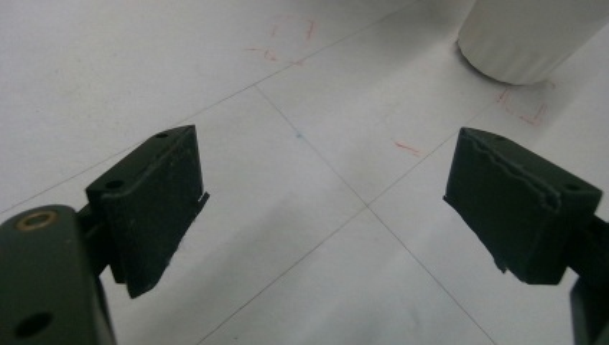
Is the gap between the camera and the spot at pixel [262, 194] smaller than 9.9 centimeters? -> No.
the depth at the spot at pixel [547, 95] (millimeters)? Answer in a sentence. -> The camera sees the spot at pixel [547, 95] at a depth of 194 millimeters.
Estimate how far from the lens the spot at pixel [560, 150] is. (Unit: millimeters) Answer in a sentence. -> From where the picture was taken, the spot at pixel [560, 150] is about 173 millimeters away.
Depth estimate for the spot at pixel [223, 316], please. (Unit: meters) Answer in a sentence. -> The range from the camera to the spot at pixel [223, 316] is 0.118 meters.
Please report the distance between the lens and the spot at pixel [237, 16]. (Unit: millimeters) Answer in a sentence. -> The distance from the camera to the spot at pixel [237, 16] is 203 millimeters.
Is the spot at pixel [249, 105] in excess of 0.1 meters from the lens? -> Yes.
